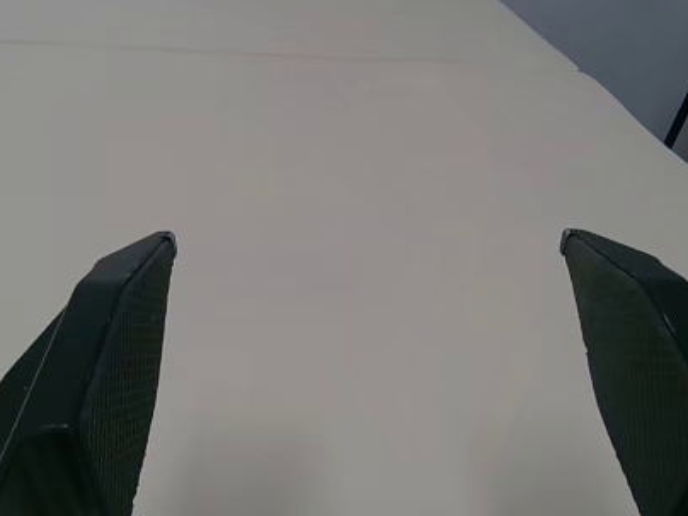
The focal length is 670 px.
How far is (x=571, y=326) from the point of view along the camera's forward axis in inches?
10.68

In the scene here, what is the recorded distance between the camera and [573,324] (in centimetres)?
27.2

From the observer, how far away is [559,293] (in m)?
0.28

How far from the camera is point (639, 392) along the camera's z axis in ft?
0.33

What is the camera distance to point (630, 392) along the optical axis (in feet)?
0.34

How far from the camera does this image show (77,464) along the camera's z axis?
0.08m

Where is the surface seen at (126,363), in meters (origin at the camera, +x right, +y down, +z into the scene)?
(-0.032, 0.016, 0.100)

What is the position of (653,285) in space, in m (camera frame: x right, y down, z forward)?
(0.046, 0.004, 0.102)

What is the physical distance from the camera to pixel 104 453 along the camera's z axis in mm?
88

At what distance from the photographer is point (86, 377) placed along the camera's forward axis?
8.5 centimetres

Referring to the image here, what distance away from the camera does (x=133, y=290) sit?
10.3cm
